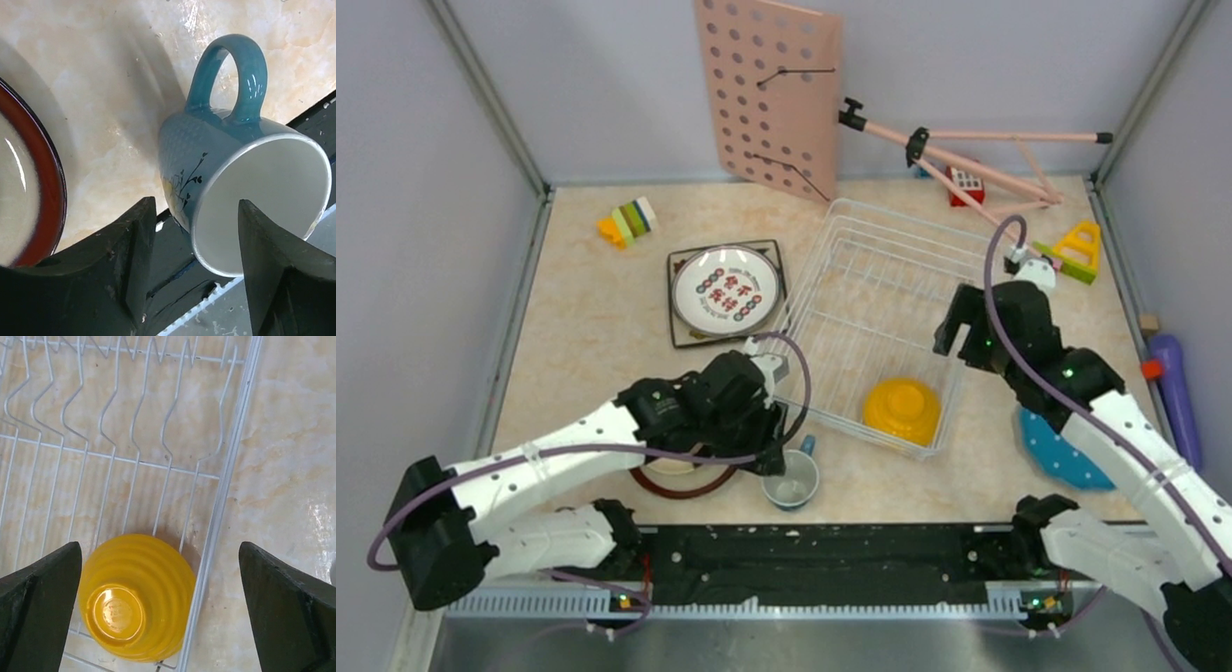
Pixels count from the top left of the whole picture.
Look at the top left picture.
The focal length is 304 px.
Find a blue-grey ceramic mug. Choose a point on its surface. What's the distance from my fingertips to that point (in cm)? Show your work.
Where the fingertips would meet: at (194, 207), depth ≈ 14.9 cm
Blue-grey ceramic mug: at (187, 150), depth ≈ 15.5 cm
Ahead = object depth - fingertip depth = 15.5 - 14.9 = 0.6 cm
Right of the fingertips ≈ -0.4 cm
Down from the fingertips ≈ -2.8 cm
Straight-line distance = sqrt(ahead^2 + right^2 + down^2) = sqrt(0.6^2 + (-0.4)^2 + (-2.8)^2) = 2.9 cm
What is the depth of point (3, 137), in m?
0.17
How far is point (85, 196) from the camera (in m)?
0.22
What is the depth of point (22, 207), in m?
0.19
